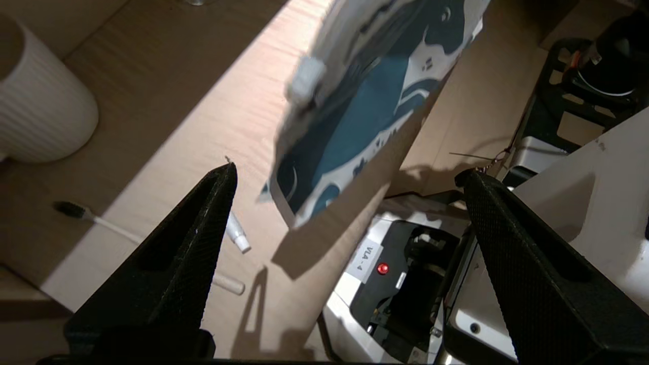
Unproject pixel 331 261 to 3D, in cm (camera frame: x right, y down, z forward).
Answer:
(0.5, 6.8, 30.0)

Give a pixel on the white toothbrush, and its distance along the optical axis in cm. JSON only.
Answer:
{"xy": [99, 219], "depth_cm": 28.9}

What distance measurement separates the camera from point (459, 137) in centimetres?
122.0

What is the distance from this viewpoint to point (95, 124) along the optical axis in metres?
0.318

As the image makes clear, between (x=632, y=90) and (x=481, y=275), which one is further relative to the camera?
(x=632, y=90)

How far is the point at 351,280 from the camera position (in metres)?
0.790

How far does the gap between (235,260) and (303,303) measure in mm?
71

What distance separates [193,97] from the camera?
1.123ft

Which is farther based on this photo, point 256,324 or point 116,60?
point 116,60

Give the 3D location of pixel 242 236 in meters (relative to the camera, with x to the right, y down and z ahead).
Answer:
(-0.073, 0.044, 0.289)

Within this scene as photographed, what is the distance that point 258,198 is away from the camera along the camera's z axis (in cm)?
30.9

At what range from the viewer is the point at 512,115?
4.199 feet

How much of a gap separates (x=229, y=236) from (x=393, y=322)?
0.633 m

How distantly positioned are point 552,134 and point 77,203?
58.5cm

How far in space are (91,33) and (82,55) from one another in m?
0.028

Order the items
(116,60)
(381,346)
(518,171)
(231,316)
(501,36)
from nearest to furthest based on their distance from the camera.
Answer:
(231,316), (116,60), (518,171), (381,346), (501,36)

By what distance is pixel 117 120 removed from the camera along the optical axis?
0.327 metres

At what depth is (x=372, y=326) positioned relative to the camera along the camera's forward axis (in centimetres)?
77.5
